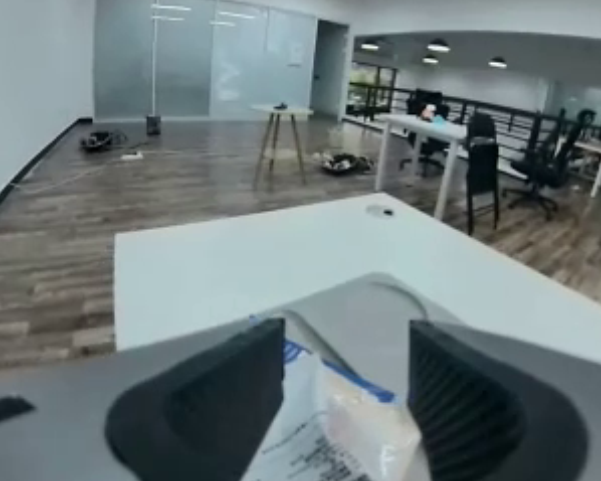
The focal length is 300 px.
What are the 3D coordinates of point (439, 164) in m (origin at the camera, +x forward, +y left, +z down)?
(3.554, -1.784, -0.943)

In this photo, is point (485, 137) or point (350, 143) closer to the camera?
point (485, 137)

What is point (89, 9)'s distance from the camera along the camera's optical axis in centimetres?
348.0

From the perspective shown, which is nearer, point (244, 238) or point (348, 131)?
point (244, 238)

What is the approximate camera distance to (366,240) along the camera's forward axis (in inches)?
21.29

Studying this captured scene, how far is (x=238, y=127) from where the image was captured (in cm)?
484.1

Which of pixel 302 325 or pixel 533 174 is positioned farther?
pixel 533 174

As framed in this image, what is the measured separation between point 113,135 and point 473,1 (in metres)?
5.435

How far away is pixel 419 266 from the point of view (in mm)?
475

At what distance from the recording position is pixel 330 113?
5868 millimetres

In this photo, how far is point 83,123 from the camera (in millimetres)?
4340

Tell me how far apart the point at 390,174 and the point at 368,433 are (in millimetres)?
3354

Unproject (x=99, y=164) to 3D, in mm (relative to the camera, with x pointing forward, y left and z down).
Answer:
(2854, 2097, -691)

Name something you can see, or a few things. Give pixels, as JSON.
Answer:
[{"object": "white packet", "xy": [318, 467]}]

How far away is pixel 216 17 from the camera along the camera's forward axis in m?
4.380

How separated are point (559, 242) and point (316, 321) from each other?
2736mm

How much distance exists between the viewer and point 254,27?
4702 millimetres

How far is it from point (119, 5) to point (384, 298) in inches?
233.01
